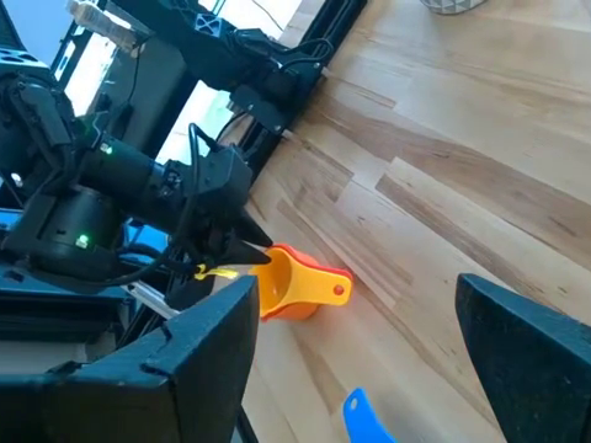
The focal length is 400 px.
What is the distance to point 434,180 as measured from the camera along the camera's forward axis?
0.403 m

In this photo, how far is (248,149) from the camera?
0.646 metres

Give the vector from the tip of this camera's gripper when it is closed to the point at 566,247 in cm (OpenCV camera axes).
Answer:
(19.4, 0.2, 18.7)

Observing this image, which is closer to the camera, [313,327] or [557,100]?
[557,100]

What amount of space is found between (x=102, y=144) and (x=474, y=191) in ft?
1.084

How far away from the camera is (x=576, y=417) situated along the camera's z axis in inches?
2.35

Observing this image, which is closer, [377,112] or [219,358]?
[219,358]

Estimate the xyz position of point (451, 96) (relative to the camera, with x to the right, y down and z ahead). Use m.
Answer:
(0.169, -0.135, 0.419)

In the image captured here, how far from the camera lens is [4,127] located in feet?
0.962

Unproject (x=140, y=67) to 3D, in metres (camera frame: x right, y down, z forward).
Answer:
(-0.402, -0.404, 1.068)

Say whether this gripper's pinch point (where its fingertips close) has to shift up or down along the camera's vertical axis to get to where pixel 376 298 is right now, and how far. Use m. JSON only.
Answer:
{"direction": "down", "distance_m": 0.061}

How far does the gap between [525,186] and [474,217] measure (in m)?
0.050

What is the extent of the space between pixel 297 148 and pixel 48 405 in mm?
567

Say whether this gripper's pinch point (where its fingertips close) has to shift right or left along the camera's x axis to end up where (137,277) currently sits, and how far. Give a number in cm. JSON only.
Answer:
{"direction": "left", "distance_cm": 14.3}

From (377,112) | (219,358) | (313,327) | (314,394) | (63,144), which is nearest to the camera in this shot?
(219,358)

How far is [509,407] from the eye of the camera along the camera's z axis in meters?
0.079

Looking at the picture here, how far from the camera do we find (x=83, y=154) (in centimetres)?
32.2

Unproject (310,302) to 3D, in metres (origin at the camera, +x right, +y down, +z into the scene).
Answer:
(0.017, 0.083, 0.409)

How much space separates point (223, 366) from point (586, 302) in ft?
0.990

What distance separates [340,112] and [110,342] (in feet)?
9.459

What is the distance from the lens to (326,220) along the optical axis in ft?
1.632

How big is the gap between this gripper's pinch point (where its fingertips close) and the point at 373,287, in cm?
31.8

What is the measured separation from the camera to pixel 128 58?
3.795 feet

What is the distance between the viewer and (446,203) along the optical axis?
1.260 ft

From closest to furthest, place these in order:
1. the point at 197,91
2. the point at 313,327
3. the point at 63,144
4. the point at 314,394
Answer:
the point at 63,144, the point at 314,394, the point at 313,327, the point at 197,91

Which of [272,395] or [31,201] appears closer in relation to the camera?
[31,201]

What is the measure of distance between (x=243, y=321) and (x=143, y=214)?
0.296 metres
